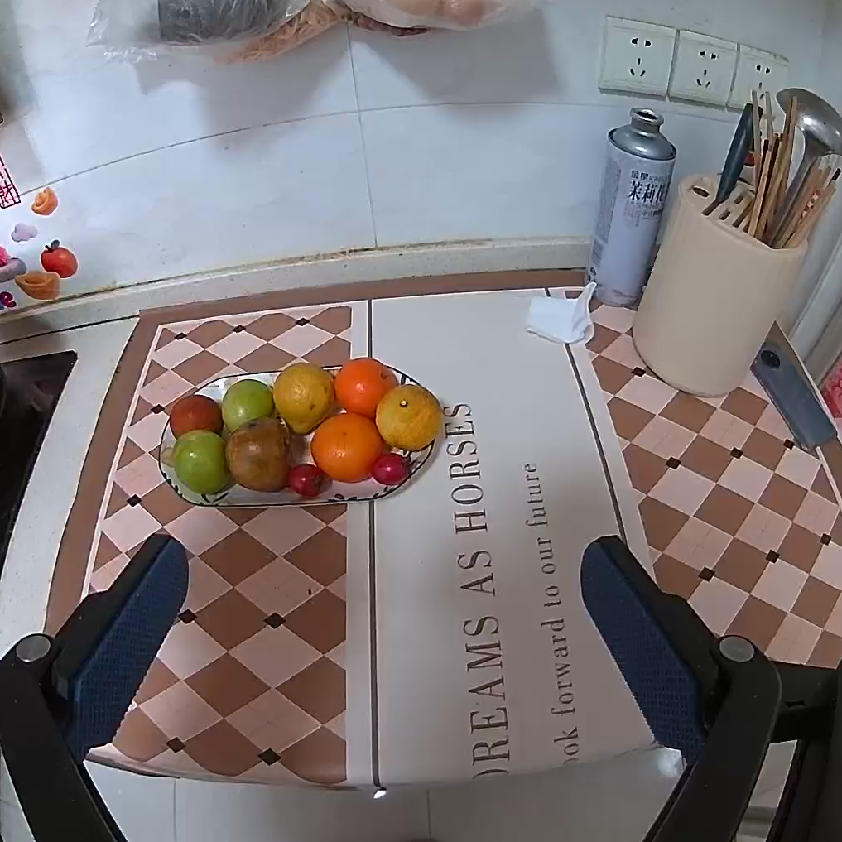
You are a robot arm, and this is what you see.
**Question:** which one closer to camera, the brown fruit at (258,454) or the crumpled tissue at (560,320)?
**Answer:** the brown fruit

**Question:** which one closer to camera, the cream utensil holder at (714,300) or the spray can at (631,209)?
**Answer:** the cream utensil holder

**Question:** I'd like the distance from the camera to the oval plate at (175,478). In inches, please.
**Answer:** 18.2 in

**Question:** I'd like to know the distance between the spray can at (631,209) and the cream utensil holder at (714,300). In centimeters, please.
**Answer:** 14.2 cm

